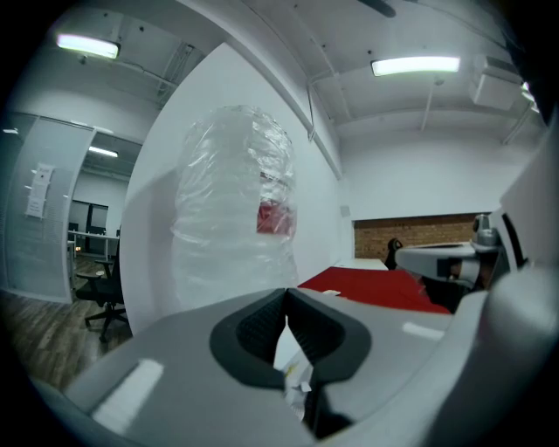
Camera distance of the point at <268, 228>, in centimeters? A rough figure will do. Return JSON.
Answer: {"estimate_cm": 19}
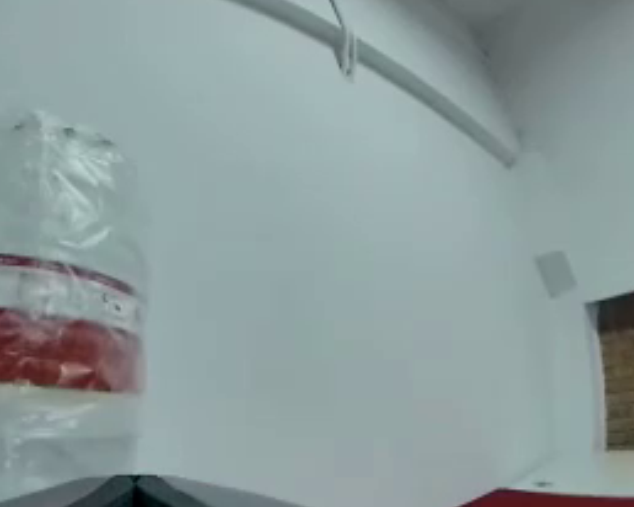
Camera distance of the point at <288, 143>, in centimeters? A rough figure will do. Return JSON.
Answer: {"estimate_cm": 87}
